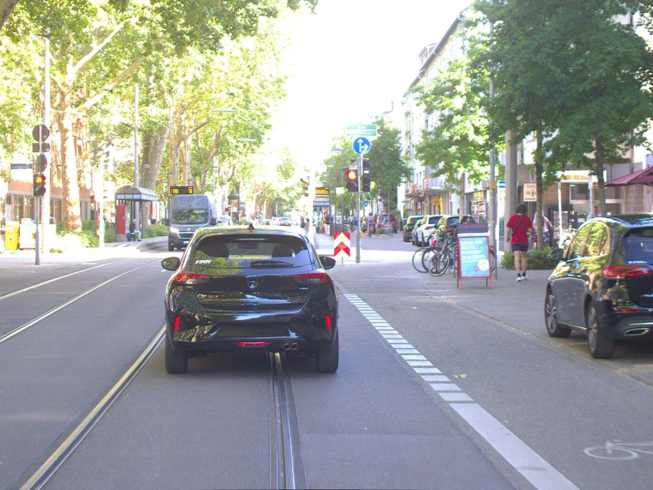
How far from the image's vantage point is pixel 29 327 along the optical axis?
19.7 m

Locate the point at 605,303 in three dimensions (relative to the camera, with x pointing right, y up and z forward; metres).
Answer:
(3.14, -0.65, 15.74)

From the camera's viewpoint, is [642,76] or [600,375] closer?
[600,375]

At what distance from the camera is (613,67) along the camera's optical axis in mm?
29228

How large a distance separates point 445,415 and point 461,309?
12964 millimetres

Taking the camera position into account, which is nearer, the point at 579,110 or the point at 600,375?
the point at 600,375

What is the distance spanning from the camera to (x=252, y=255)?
43.0 ft

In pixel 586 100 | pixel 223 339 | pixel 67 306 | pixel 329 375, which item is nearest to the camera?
pixel 223 339

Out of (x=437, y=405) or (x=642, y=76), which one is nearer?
(x=437, y=405)

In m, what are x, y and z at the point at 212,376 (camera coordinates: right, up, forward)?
(-1.09, -1.26, 13.45)

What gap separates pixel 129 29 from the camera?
57.5 meters

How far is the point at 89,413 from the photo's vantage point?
10.9 m

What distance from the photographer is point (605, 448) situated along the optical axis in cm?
964

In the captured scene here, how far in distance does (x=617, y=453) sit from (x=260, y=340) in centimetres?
421

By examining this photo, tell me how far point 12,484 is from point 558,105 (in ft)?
76.8

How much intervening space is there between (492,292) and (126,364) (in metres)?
15.0

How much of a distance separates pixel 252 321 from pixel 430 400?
75.3 inches

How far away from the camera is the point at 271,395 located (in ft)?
39.8

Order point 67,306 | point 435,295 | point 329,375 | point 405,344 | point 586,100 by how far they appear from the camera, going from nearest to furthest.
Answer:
point 329,375 < point 405,344 < point 67,306 < point 435,295 < point 586,100

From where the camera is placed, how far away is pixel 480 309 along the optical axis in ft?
78.7

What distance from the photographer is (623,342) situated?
15.1 metres

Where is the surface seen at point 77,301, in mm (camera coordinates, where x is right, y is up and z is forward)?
(-4499, -1015, 25223)

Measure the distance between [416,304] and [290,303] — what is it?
12.4 meters
